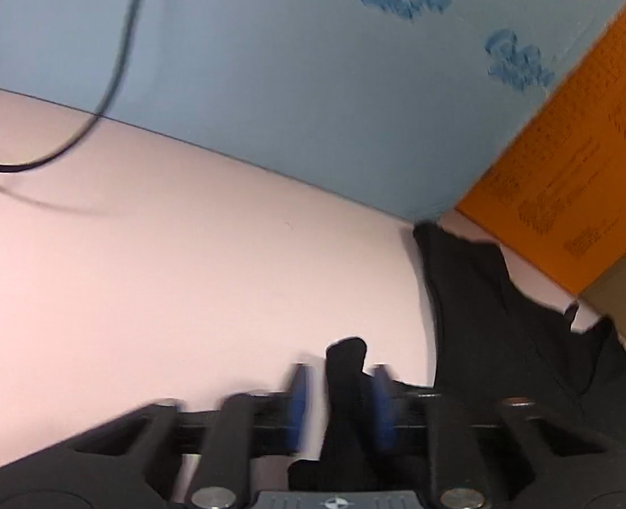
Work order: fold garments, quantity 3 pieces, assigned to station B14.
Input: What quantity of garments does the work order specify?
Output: 3 pieces
Input: how about the pale pink table at pixel x=109, y=272, is it farther than 36 cm from the camera
Output: No
Input: Estimate depth: the black garment at pixel x=507, y=335.
Output: 25.5 cm
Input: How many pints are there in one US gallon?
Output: Eight pints
Input: Determine the distance from the blue printed box at pixel x=280, y=45 to the black garment at pixel x=507, y=335.
Output: 22.6 cm
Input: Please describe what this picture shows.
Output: A robotic gripper is positioned above a pale surface with a piece of black fabric, beside a light blue surface with darker blue markings, an orange printed item and a dark cable.
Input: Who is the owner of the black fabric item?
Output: The photo does not indicate who owns it.
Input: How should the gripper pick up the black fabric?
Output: Pinch a raised fold gently and lift slowly.
